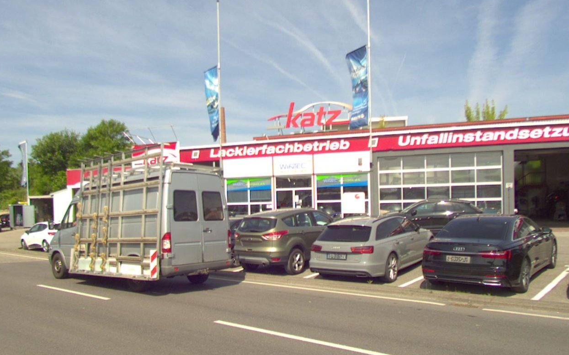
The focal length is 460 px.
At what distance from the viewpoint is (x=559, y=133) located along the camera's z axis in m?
20.0

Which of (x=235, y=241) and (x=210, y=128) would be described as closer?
(x=235, y=241)

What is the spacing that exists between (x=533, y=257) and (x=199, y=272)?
6.56 m

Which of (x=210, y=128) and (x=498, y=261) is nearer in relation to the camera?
(x=498, y=261)

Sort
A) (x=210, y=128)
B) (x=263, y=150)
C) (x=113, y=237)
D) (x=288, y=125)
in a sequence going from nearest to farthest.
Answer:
(x=113, y=237) → (x=263, y=150) → (x=210, y=128) → (x=288, y=125)

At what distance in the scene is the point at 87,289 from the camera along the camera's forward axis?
31.8 feet

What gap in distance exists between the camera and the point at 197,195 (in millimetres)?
8279

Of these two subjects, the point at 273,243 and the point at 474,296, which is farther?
the point at 273,243

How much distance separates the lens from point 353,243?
10.2m

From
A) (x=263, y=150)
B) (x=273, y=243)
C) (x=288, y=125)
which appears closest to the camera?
(x=273, y=243)

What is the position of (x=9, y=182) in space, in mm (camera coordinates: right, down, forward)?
(-35238, 534, 56345)

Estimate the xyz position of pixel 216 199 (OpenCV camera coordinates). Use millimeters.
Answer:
(-1561, 493, 10315)

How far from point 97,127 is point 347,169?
36074 mm

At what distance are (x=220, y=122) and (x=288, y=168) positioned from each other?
14.3 feet

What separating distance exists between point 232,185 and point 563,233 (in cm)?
1643

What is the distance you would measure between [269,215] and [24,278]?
6.90m

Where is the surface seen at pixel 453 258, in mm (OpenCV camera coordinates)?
(3293, 1561, 9072)

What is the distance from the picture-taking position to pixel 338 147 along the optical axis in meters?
22.3

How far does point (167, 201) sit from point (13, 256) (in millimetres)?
15570

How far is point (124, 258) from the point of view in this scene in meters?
9.49

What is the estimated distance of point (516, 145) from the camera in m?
20.4

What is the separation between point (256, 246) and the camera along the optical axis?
934cm

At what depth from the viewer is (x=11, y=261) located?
57.2 feet
